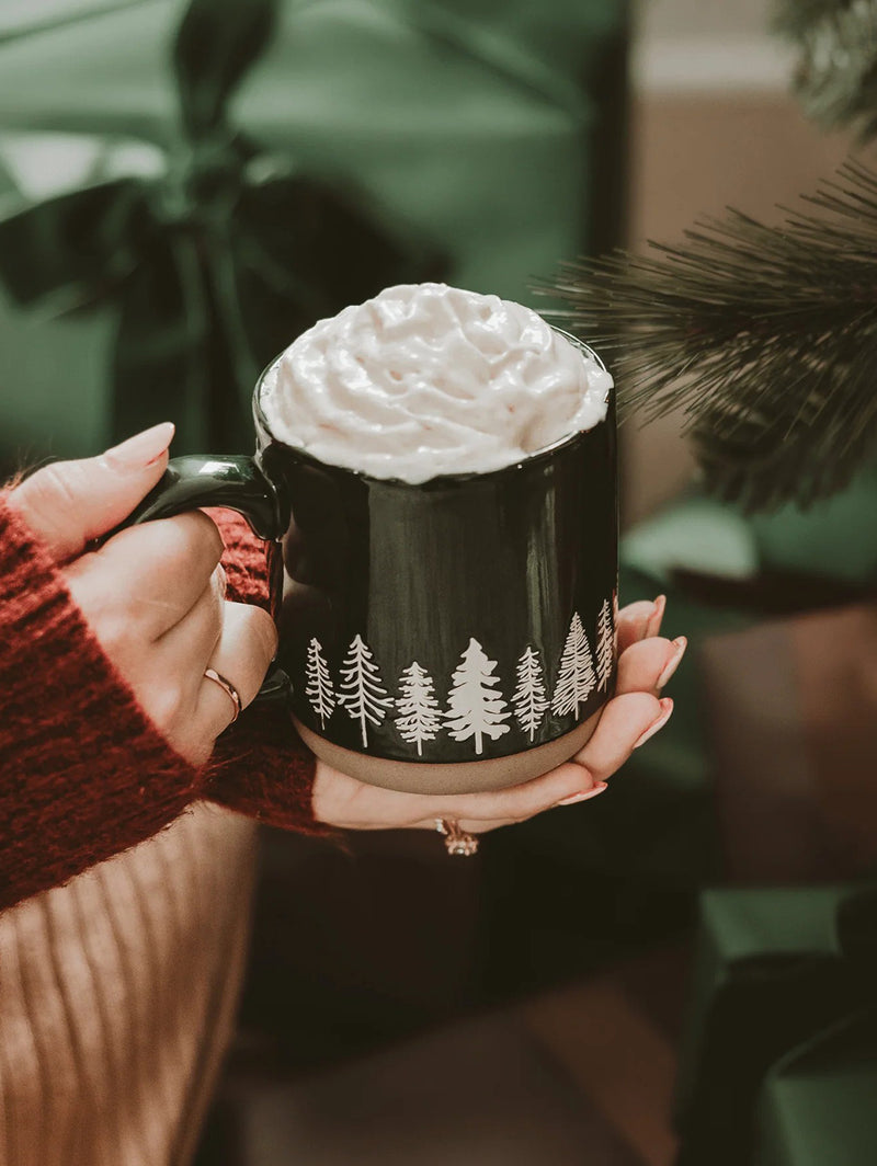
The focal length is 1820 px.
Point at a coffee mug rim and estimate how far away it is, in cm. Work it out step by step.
Pixel: (435, 478)
Opposite edges: (274, 443), (603, 422)
Size in pixels = sqrt((603 - 274)**2 + (443 - 422)**2) = 330 px
True size ~ 8.2 cm
Distance = focal length * true size / size in pixels = 1820 * 8.2 / 330 = 45.2 cm
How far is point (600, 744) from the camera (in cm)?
52.2
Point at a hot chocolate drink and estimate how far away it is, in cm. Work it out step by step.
Pixel: (433, 539)
Opposite edges: (398, 287), (468, 790)
Size in pixels = sqrt((468 - 398)**2 + (790 - 287)**2) = 508 px
True size ~ 13.1 cm
Distance = focal length * true size / size in pixels = 1820 * 13.1 / 508 = 46.9 cm
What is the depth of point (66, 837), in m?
0.490
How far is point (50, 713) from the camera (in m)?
0.470
